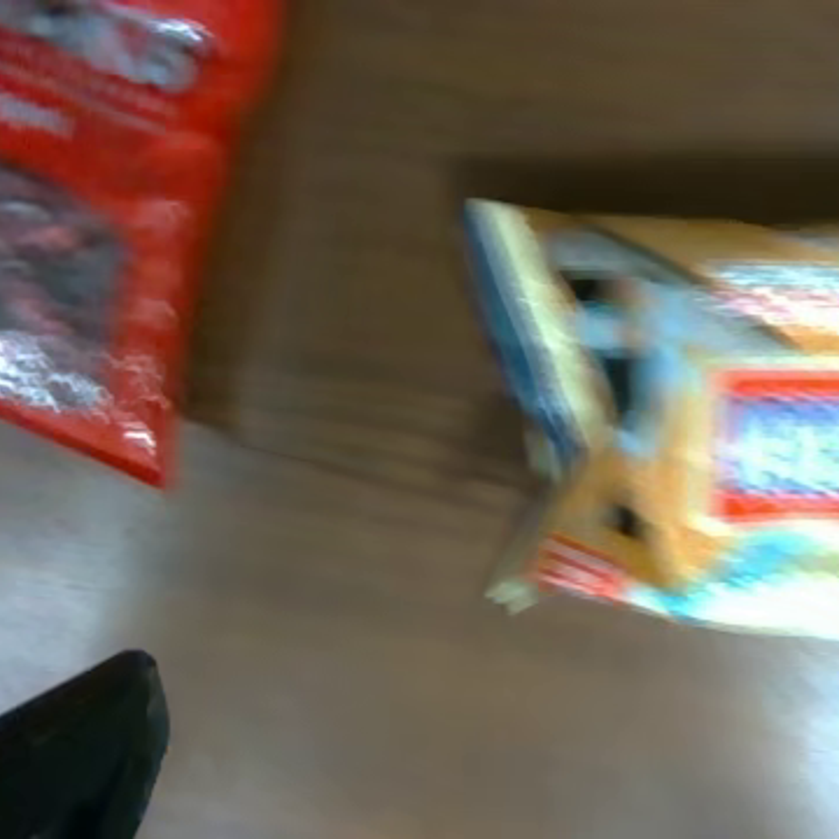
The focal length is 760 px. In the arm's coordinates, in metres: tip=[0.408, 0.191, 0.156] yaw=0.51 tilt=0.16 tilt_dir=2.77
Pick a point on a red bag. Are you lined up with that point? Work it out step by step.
Red bag: at (89, 94)
Going straight down, the gripper lands at: (583, 396)
Gap right in the picture ≈ -0.142 m
Gap up in the picture ≈ 0.084 m
Picture right, in the arm's axes = (cos(yaw), sin(yaw)) = (cos(0.51), sin(0.51)) = (0.873, 0.488)
Picture up, in the arm's axes = (-sin(yaw), cos(yaw)) = (-0.488, 0.873)
Move = gap right × picture right + gap up × picture up = -0.142 × (0.873, 0.488) + 0.084 × (-0.488, 0.873) = (-0.165, 0.004) m
New position = tip + move = (0.408, 0.191) + (-0.165, 0.004) = (0.243, 0.195) m
Distance to move = √((-0.165)² + 0.004²) = 0.165 m
Lined up (within 0.02 m)? 0.165 ≥ 0.02, so no
